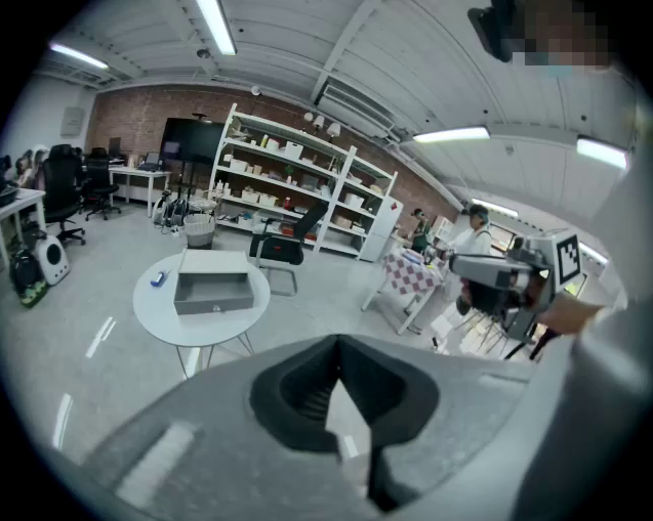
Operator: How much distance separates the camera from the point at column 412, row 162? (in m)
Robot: 2.901m
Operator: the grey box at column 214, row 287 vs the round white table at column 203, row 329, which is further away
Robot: the grey box
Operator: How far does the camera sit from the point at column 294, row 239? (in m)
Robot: 1.309m
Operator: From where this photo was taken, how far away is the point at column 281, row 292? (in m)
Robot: 1.632m
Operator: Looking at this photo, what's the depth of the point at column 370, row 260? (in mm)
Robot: 3550mm
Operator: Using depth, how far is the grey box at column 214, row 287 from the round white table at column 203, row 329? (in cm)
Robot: 15.7cm
